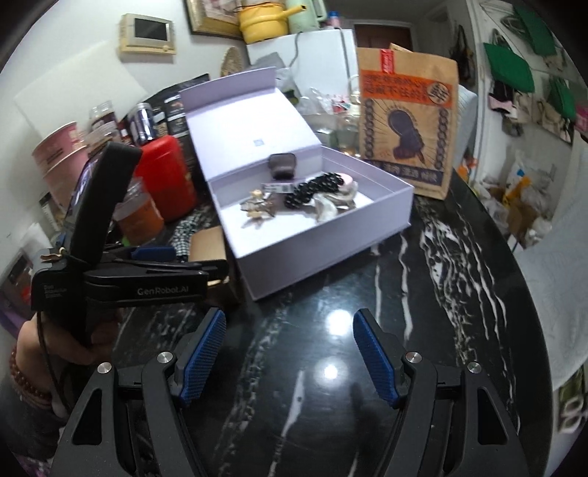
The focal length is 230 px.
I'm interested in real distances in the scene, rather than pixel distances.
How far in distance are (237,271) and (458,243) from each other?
28.4 cm

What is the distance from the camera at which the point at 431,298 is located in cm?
19.1

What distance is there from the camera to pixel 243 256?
0.19m

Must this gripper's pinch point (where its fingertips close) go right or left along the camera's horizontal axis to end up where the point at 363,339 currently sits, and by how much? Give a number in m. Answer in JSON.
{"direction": "right", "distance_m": 0.034}

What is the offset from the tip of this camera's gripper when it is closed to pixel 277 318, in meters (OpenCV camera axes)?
(-0.013, 0.028, 0.081)

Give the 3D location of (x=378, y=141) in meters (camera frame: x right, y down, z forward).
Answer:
(0.139, -0.170, 0.303)

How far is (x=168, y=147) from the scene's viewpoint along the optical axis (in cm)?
32.4

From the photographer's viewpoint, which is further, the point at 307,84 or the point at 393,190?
the point at 307,84

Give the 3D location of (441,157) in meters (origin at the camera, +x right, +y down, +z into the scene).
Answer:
(0.228, -0.141, 0.264)

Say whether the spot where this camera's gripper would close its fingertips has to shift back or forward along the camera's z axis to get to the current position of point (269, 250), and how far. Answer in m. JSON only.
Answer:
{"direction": "forward", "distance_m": 0.072}

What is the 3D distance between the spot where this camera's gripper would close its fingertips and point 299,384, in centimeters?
7.7

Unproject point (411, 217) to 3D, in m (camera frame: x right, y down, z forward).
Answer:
(0.173, -0.047, 0.287)

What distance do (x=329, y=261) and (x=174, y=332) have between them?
18.8 centimetres

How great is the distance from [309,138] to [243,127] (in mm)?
131

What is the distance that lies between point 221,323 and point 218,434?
0.11 metres

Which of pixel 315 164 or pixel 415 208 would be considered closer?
pixel 415 208

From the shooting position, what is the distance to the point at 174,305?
0.24m

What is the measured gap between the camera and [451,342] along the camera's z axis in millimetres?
152

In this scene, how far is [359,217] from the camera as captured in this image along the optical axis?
22.6cm

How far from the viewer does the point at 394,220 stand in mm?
255

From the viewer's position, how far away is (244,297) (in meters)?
0.23

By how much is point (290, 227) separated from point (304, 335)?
159mm

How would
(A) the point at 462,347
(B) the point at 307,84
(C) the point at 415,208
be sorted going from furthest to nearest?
(B) the point at 307,84
(C) the point at 415,208
(A) the point at 462,347

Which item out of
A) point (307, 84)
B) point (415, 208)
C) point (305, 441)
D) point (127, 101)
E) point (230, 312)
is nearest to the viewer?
point (305, 441)

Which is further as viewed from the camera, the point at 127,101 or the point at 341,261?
the point at 127,101

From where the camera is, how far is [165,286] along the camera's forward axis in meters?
0.12

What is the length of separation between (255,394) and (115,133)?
415 mm
